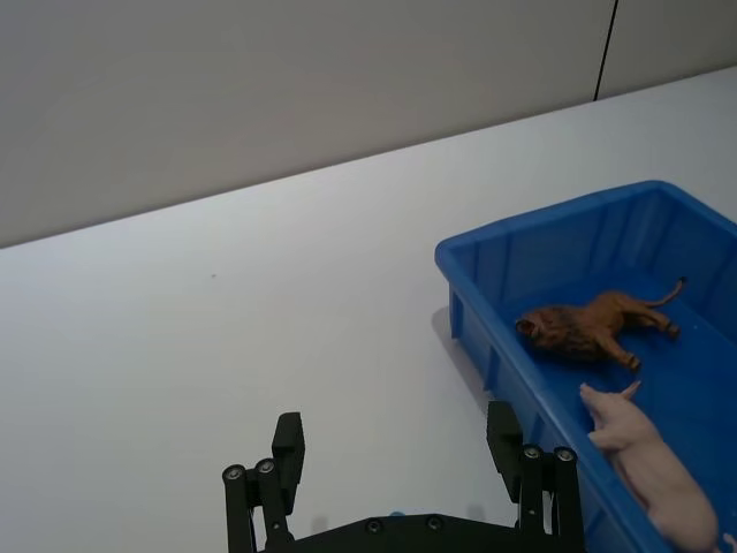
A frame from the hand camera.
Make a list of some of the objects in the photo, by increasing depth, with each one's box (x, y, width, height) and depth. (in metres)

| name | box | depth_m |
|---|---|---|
| pink toy pig | [580, 381, 139, 172] | 0.198 |
| blue plastic bin | [435, 181, 302, 372] | 0.326 |

